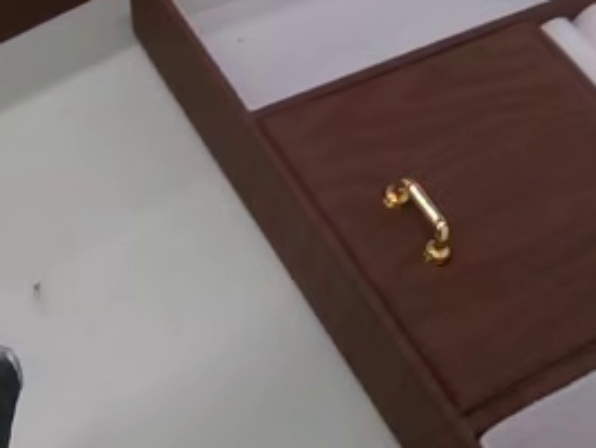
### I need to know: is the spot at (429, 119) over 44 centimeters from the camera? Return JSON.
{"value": false}

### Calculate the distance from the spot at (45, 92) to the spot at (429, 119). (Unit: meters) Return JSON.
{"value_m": 0.100}

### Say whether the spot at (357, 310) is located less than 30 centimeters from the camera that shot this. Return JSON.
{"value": true}

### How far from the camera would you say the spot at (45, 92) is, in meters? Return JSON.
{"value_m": 0.229}

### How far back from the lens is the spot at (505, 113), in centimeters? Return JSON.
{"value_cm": 20.1}

